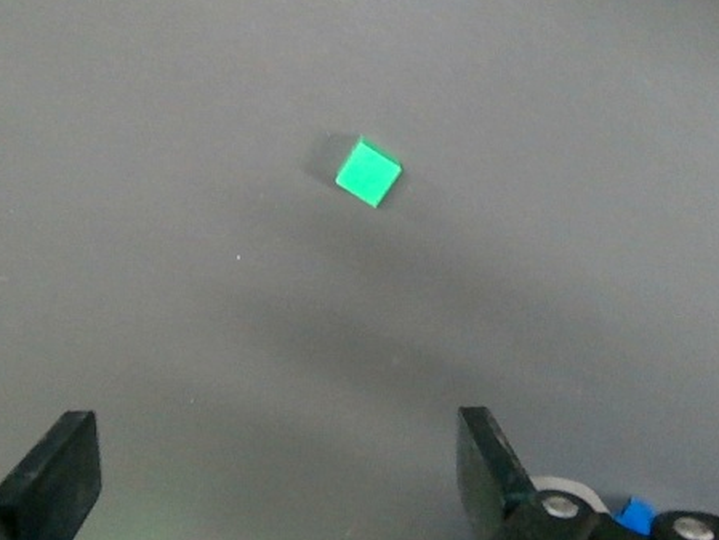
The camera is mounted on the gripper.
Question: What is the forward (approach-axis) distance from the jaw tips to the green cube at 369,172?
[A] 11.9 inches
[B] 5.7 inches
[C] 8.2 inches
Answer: [A]

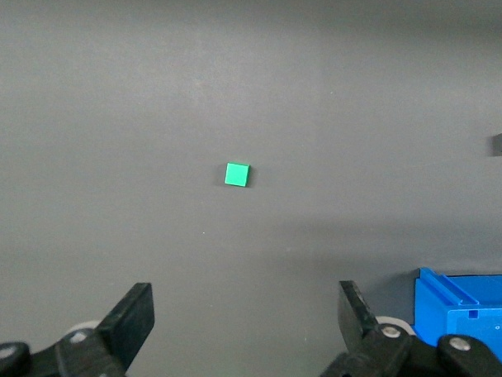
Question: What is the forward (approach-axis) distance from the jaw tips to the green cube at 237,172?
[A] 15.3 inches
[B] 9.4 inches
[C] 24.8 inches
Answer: [A]

